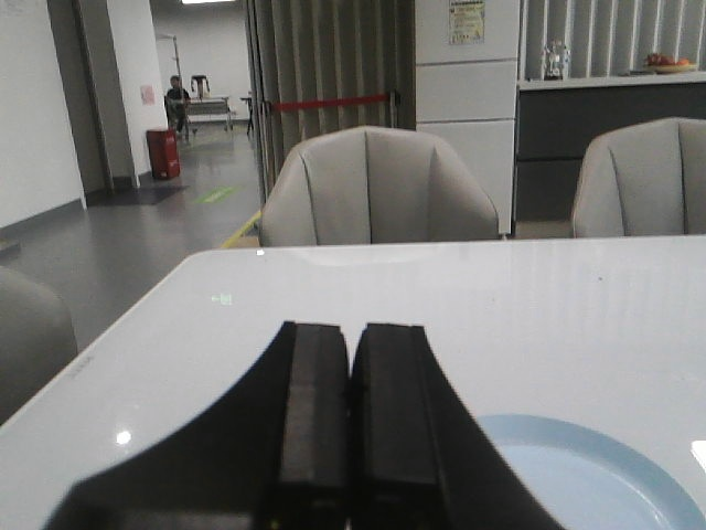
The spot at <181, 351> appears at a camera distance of 59.1 centimetres.
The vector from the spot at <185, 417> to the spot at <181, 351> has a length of 13.0 centimetres.
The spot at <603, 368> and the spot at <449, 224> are 63.3 centimetres apart.
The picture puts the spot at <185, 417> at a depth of 47.2 centimetres.
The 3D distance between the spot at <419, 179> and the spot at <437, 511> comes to 111.8 centimetres.
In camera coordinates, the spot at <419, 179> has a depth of 116.6 centimetres.
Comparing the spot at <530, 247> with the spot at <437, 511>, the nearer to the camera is the spot at <437, 511>.
